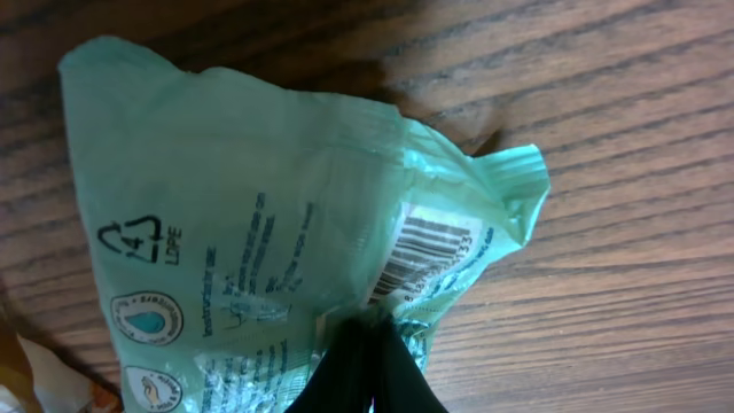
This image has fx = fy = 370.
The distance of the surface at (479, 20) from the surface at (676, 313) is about 12 cm.
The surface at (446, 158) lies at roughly 7 cm from the camera.
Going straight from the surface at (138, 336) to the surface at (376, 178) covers 6 cm.
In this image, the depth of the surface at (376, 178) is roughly 6 cm.
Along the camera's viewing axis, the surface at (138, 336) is 7 cm out.
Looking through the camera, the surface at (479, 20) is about 6 cm away.
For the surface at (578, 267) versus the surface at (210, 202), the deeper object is the surface at (578, 267).
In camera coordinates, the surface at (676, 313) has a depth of 12 cm.
